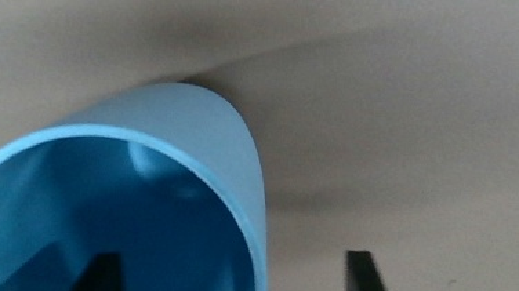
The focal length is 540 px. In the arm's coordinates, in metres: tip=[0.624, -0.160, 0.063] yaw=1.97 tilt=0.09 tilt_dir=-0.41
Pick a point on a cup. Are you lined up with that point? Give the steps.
Cup: at (185, 189)
Going straight down, the gripper lands at: (233, 273)
Gap right in the image ≈ -0.029 m
Gap up in the image ≈ 0.001 m
Image right, in the arm's axes = (cos(yaw), sin(yaw)) = (cos(1.97), sin(1.97)) = (-0.389, 0.921)
Image up, in the arm's axes = (-sin(yaw), cos(yaw)) = (-0.921, -0.389)
Move = gap right × image right + gap up × image up = -0.029 × (-0.389, 0.921) + 0.001 × (-0.921, -0.389) = (0.010, -0.027) m
New position = tip + move = (0.624, -0.160) + (0.010, -0.027) = (0.634, -0.187) m
Length of the move = √(0.010² + (-0.027)²) = 0.029 m
Lined up (within 0.02 m)? 0.029 ≥ 0.02, so no
